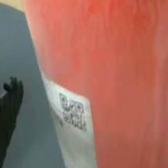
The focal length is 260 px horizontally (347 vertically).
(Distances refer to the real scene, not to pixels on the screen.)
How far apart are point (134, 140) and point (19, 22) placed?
40.2 centimetres

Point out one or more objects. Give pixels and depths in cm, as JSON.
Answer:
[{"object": "cup wall", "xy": [118, 74], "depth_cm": 7.9}]

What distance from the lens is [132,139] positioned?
0.306 feet

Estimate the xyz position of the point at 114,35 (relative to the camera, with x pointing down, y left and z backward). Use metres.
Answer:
(-0.010, -0.009, -0.072)

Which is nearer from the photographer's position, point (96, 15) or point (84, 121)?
point (96, 15)

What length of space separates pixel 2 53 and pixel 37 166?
0.191 metres

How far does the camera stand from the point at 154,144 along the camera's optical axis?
9.6 centimetres

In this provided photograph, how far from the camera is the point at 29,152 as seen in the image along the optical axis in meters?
0.258

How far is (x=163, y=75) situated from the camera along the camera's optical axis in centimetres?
8.2

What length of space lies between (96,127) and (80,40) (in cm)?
2.7

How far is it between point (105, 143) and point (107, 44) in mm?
33

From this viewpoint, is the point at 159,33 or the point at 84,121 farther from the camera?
the point at 84,121

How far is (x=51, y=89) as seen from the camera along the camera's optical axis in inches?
3.87

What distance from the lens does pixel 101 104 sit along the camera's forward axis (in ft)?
0.284

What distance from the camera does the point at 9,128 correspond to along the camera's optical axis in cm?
11.3

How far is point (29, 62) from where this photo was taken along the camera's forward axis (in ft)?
1.215

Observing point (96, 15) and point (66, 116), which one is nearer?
point (96, 15)

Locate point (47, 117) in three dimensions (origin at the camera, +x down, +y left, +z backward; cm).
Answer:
(2.7, 4.0, -28.9)
